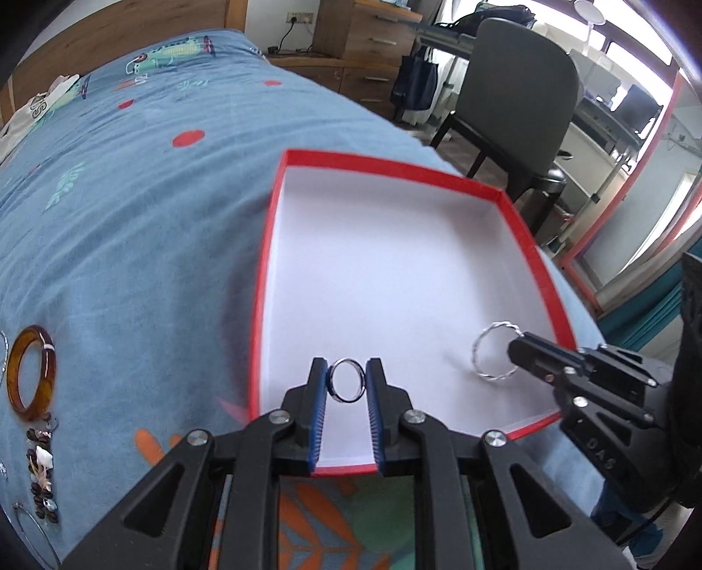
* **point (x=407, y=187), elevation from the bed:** 2.1cm
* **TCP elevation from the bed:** 1.6cm
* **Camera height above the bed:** 14.3cm
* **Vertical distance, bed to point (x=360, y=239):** 0.0cm
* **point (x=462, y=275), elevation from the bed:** 0.0cm
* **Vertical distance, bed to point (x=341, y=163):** 3.6cm
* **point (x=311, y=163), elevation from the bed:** 3.3cm
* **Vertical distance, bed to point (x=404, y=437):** 6.3cm
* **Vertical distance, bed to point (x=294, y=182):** 1.9cm
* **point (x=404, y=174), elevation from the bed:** 3.3cm
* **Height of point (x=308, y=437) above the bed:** 6.2cm
